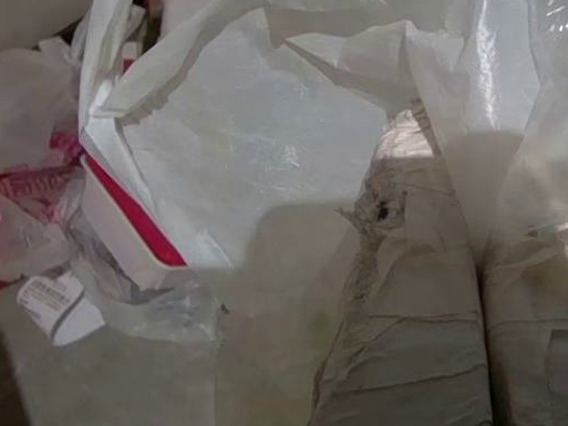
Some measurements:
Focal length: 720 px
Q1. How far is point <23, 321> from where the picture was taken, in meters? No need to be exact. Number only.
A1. 0.83

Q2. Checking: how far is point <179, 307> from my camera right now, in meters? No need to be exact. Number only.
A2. 0.74

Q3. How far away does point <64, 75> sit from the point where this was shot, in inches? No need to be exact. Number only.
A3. 32

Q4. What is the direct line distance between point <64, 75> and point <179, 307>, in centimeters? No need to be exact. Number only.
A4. 28

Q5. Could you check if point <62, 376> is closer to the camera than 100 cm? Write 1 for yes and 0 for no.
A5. 1

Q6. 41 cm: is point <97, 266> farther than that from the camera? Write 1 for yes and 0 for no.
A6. 1

